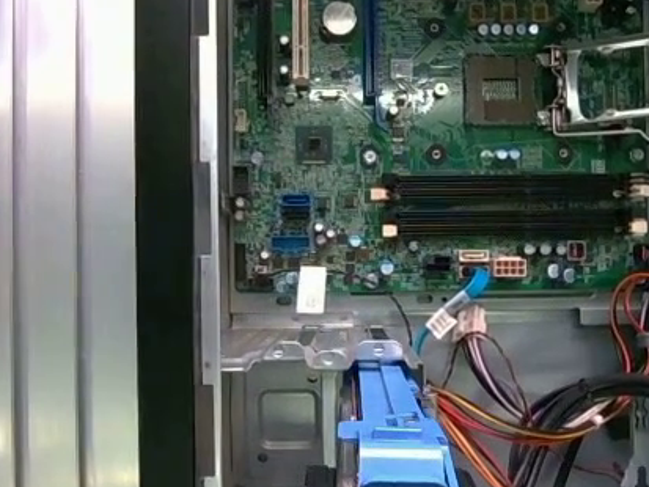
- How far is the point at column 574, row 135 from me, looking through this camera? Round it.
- 37 cm
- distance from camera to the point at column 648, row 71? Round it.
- 35 cm
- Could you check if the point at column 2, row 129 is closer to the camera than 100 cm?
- yes
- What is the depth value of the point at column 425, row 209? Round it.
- 36 cm
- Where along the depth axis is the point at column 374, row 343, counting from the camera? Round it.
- 22 cm
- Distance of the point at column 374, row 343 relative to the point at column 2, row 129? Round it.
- 30 cm
